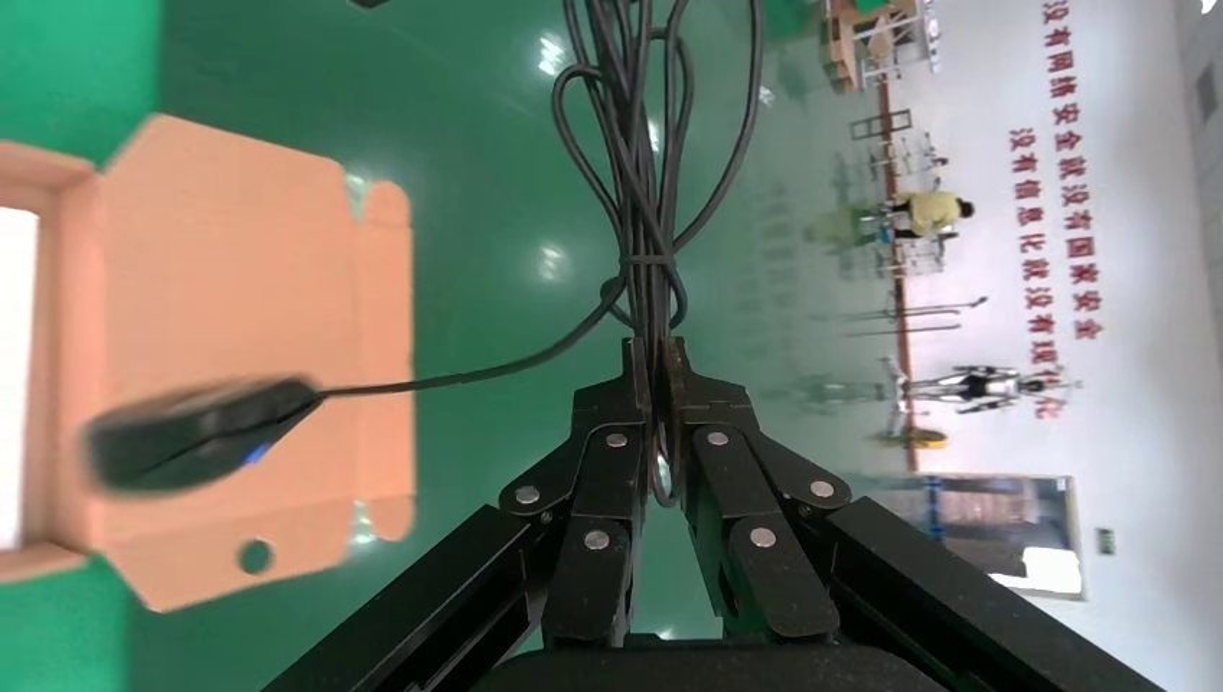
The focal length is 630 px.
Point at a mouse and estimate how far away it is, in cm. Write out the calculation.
Location: (189, 436)
Endpoints: (194, 388), (220, 477)
Size in pixels = √((220 - 194)² + (477 - 388)²) = 93 px
Real size ≈ 6.5 cm
Distance = focal length × real size / size in pixels = 630 × 6.5 / 93 = 44.0 cm
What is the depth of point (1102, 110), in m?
3.660
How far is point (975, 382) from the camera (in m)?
3.884
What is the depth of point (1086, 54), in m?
3.698
